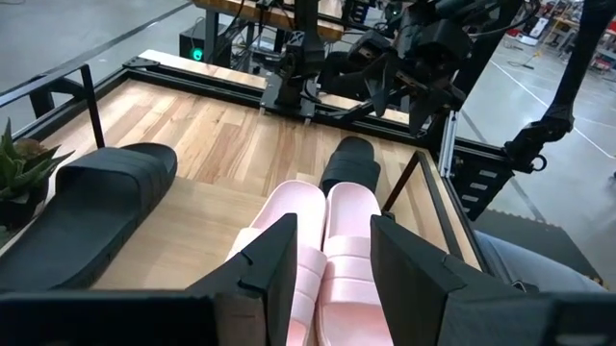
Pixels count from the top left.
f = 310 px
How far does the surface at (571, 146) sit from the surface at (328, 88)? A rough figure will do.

4395 millimeters

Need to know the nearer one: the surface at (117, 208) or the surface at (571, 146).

The surface at (117, 208)

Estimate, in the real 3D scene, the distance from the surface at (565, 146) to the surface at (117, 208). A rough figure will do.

4738 millimeters

